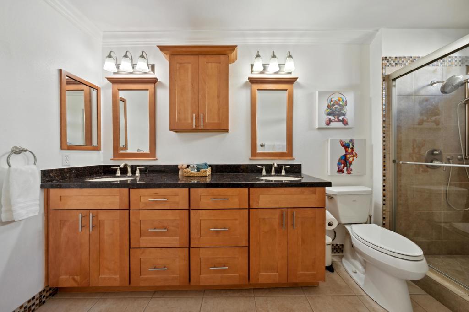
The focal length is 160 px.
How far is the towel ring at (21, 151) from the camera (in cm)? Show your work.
Edge pixels: (6, 158), (36, 158)
Physical span ~ 21.2 cm
Span in pixels = 36 - 6 = 30 px
Depth = focal length * physical span / span in pixels = 160 * 21.2 / 30 = 113.1 cm
